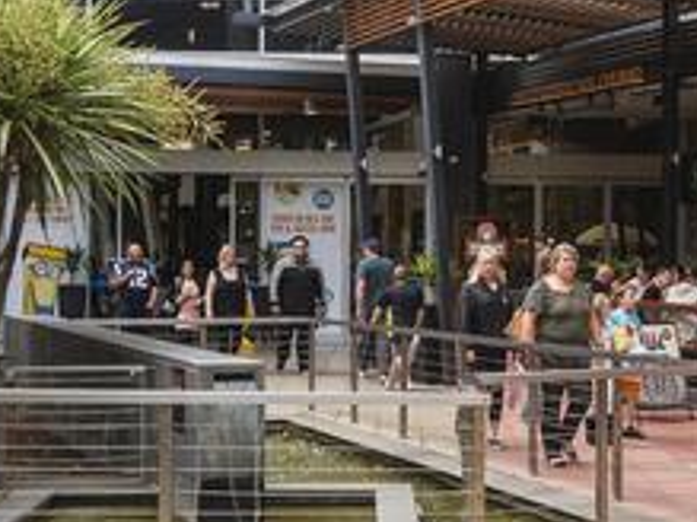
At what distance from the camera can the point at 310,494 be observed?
9486 millimetres

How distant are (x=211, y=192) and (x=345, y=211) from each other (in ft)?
6.59

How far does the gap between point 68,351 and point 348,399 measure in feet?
18.5

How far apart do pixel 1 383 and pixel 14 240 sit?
3.25 feet

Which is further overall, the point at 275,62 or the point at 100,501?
the point at 275,62

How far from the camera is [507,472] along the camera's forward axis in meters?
10.2

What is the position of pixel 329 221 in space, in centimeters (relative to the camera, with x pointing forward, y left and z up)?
(2286, 27, 58)

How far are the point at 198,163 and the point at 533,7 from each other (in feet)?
23.4

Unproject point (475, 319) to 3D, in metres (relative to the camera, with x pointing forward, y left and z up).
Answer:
(12.38, -1.00, -0.46)

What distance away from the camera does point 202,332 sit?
1519cm

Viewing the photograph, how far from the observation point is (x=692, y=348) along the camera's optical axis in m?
14.3

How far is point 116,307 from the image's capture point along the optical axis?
19.0m

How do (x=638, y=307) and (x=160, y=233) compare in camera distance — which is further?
(x=160, y=233)

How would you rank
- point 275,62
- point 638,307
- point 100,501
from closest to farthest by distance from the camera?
1. point 100,501
2. point 638,307
3. point 275,62

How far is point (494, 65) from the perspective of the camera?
21.2 meters

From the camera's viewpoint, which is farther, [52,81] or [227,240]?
[227,240]

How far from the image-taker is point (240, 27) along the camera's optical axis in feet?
75.9

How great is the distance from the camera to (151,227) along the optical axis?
70.0 feet

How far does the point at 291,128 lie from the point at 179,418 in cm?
1487

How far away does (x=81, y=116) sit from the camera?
10696 mm

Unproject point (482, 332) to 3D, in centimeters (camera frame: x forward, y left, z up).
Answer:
(1239, -105, -56)

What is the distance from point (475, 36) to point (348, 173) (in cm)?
431

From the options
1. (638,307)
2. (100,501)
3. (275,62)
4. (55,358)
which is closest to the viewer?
(100,501)
